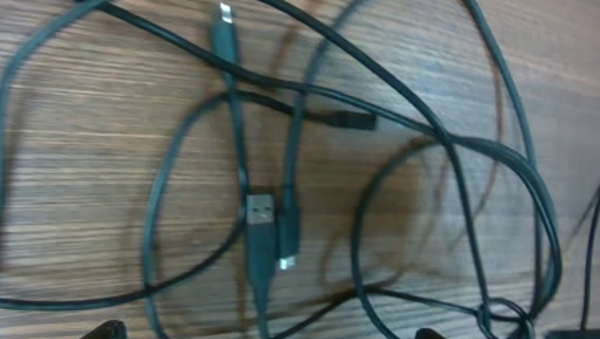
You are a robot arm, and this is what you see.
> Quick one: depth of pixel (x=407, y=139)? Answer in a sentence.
The camera sees pixel (x=407, y=139) at a depth of 23.1 centimeters.
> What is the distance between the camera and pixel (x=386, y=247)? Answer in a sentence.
The estimated depth of pixel (x=386, y=247) from the camera is 23.8 centimeters.
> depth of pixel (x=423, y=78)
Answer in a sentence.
In camera coordinates, pixel (x=423, y=78) has a depth of 23.0 centimeters.
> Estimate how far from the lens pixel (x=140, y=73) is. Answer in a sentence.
In camera coordinates, pixel (x=140, y=73) has a depth of 16.3 centimeters.
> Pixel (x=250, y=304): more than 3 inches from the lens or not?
Yes.
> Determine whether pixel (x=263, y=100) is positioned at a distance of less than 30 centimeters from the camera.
Yes.
